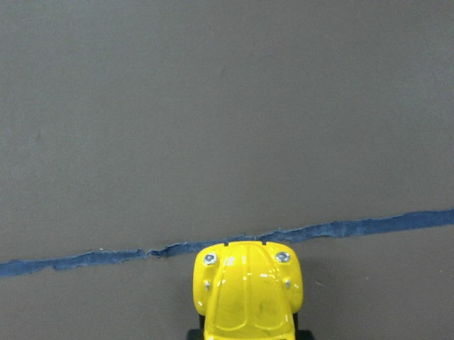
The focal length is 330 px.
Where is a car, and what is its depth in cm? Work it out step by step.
Pixel: (248, 294)
Edges: (193, 290), (303, 290)
Size in the image = 303 - 193 = 110 px
True size ≈ 4.7 cm
Depth = focal length × true size / size in the image = 330 × 4.7 / 110 = 14.1 cm
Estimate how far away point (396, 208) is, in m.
0.19
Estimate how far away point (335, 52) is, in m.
0.21
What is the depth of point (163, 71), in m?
0.21
